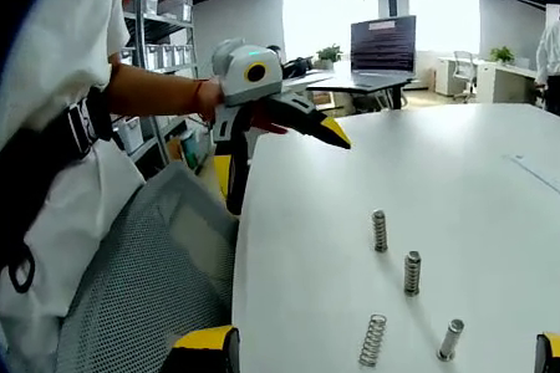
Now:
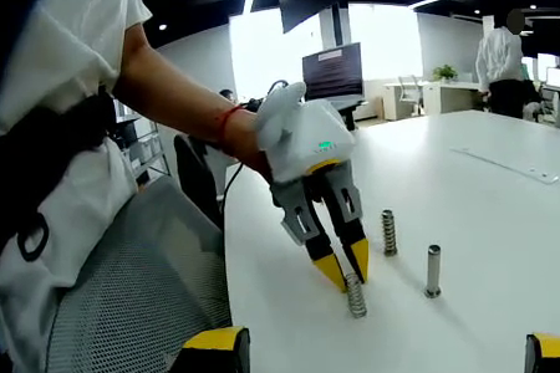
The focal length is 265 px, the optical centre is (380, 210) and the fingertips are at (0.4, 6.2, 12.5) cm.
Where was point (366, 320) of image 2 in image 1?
[374, 370]
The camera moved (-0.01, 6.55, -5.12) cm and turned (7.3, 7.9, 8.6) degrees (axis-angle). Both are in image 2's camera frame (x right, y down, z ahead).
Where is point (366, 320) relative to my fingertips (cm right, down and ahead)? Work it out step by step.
Match in image 1: (374, 370)
Lens distortion: too large to triangulate
Depth ≈ 23.7 cm
Right of the camera ≈ -1.3 cm
Down from the camera ≈ 10.5 cm
From the fingertips = (right, down, depth) − fingertips = (-1.3, 10.5, 23.7) − (0.4, 6.2, 12.5) = (-1.7, 4.3, 11.2) cm
Is that point where the fingertips would close? no
